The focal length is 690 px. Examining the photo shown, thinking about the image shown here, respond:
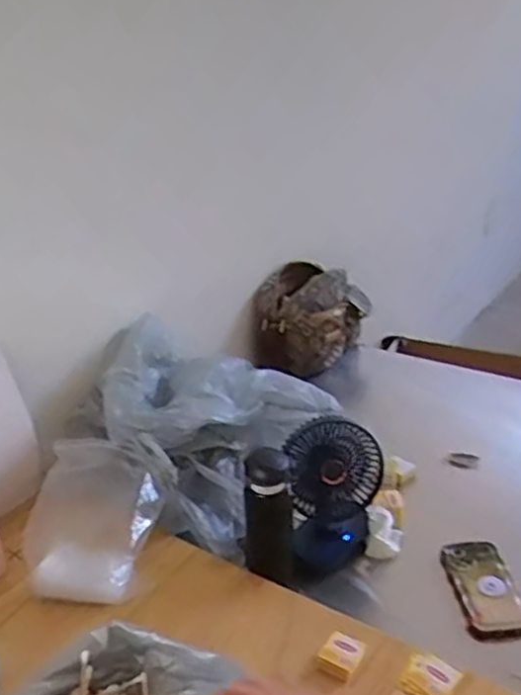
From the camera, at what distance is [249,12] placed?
105.8 cm

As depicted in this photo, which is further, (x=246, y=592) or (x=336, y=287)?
(x=336, y=287)

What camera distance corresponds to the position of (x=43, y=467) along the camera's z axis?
1.09 meters

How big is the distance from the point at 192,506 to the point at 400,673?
37.8cm

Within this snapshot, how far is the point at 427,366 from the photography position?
5.277 ft

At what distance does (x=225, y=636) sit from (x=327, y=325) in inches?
34.30

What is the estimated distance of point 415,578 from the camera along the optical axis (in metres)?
1.02

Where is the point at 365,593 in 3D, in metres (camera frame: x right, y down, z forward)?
(0.161, 0.378, 1.045)

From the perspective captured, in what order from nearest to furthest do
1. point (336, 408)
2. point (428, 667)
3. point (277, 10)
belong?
point (428, 667), point (277, 10), point (336, 408)

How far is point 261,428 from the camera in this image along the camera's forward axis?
119.8cm

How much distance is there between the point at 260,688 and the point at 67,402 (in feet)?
2.34

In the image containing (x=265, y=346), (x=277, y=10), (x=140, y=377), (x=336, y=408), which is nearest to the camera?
(x=277, y=10)

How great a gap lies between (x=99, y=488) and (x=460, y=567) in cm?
53.4

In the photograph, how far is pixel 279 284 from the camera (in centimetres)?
161.7

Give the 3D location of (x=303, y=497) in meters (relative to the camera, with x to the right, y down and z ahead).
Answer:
(0.062, 0.220, 1.001)

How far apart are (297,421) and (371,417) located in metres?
0.47

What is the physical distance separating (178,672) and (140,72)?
3.438 ft

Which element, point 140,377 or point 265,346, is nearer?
point 140,377

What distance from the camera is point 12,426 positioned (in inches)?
41.48

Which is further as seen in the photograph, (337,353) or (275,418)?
(337,353)

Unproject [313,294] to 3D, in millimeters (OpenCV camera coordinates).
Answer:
(120, -118, 1564)

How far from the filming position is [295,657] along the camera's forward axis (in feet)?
2.67

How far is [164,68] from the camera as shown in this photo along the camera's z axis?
4.194ft
